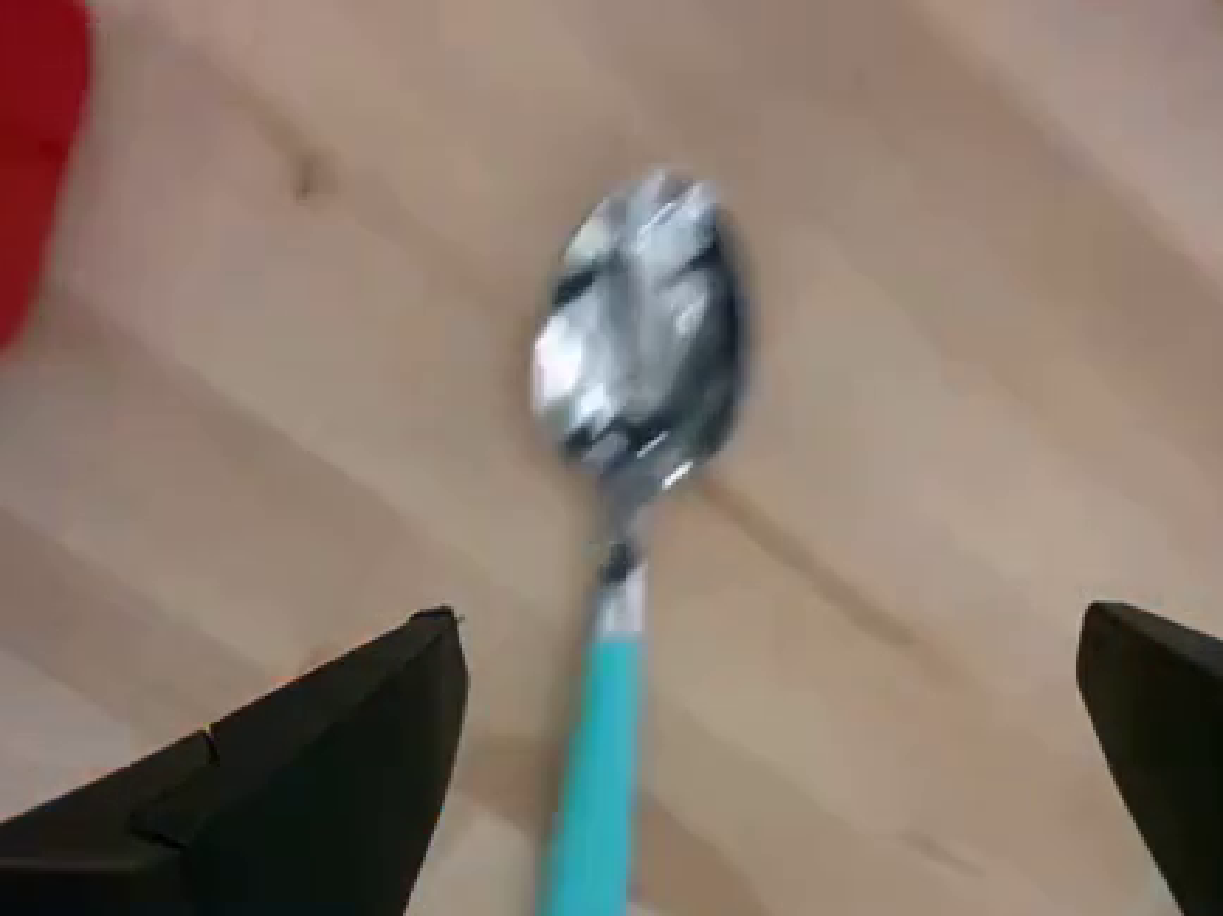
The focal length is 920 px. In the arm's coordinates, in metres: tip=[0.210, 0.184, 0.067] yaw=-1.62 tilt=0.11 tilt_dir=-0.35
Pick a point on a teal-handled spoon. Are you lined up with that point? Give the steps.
Teal-handled spoon: pixel (624, 494)
Where the gripper would land: (752, 498)
Offset right in the image ≈ -0.025 m
Offset up in the image ≈ 0.003 m
Image right, in the arm's axes = (cos(yaw), sin(yaw)) = (cos(-1.62), sin(-1.62)) = (-0.049, -0.999)
Image up, in the arm's axes = (-sin(yaw), cos(yaw)) = (0.999, -0.049)
Move = offset right × image right + offset up × image up = -0.025 × (-0.049, -0.999) + 0.003 × (0.999, -0.049) = (0.004, 0.025) m
New position = tip + move = (0.210, 0.184) + (0.004, 0.025) = (0.214, 0.209) m
Length of the move = √(0.004² + 0.025²) = 0.025 m
Lined up (within 0.02 m)? 0.025 ≥ 0.02, so no
